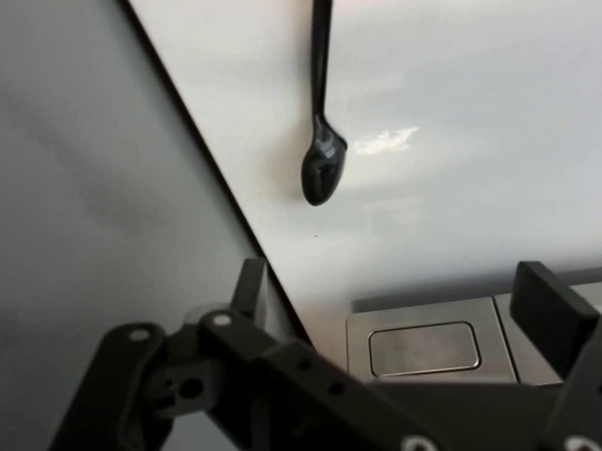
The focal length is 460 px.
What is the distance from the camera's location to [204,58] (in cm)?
21.3

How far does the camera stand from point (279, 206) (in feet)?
0.92

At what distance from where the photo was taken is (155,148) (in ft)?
0.82

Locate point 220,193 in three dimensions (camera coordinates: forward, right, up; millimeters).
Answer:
(277, -49, 19)

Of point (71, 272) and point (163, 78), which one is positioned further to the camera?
point (71, 272)

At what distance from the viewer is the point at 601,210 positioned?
272 millimetres

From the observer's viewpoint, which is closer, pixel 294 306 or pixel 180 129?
pixel 180 129

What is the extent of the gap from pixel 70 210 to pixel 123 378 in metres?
0.22

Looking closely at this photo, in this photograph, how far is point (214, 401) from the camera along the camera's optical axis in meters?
0.12

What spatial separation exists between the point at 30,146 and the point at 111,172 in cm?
4.2

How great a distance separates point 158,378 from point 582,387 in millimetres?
85

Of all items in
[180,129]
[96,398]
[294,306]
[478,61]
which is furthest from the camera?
[294,306]

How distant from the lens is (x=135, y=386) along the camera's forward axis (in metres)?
0.09

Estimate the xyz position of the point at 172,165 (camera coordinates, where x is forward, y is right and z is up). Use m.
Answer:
(0.260, -0.072, 0.034)

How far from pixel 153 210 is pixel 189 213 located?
21 millimetres

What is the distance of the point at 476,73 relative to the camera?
0.699 feet

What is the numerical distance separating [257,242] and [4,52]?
0.17 m

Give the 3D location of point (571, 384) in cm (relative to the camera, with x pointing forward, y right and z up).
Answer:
(8.6, 5.0, -3.0)

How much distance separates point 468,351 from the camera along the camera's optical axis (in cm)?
28.3

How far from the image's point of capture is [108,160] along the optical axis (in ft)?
0.84

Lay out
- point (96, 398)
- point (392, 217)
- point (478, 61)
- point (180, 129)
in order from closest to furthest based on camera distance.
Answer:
point (96, 398) → point (478, 61) → point (180, 129) → point (392, 217)

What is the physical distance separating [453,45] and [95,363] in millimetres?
188
